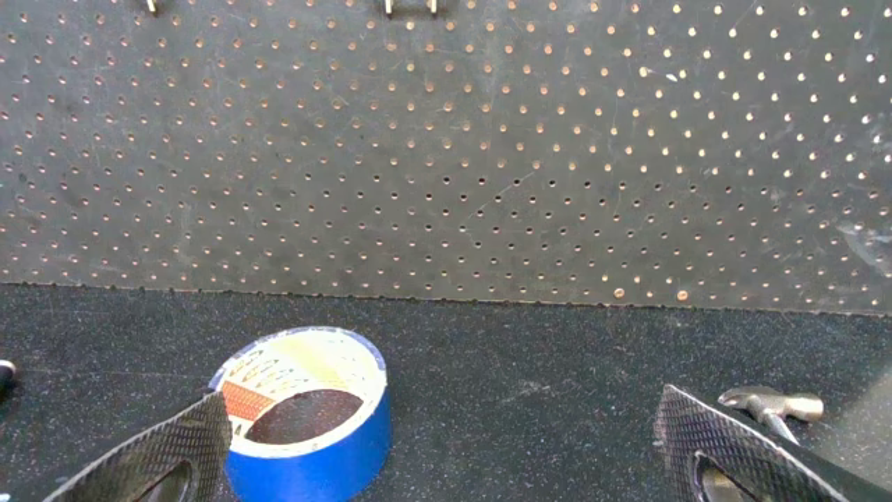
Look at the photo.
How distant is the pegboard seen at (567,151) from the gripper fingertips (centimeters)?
26.2cm

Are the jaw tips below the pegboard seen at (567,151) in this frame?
yes

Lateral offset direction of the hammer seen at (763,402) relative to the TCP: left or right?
right

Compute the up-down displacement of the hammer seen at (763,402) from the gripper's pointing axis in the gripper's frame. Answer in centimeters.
14.0cm down

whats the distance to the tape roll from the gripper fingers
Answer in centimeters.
20.4cm

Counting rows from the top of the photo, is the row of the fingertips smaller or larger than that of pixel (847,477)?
smaller

